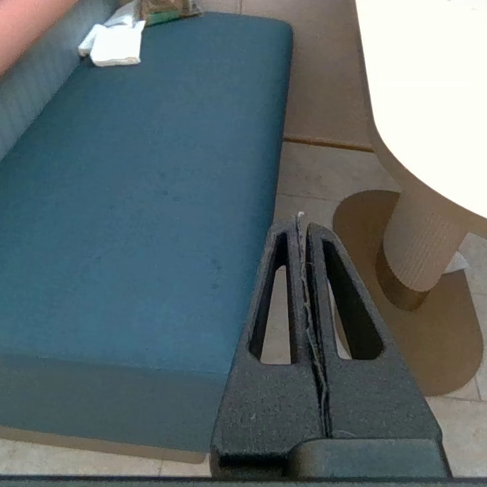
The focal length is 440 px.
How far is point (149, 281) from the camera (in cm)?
66.3
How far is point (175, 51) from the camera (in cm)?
117.3
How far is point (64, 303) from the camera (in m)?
0.628
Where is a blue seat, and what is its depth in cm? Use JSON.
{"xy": [57, 322], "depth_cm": 60.9}
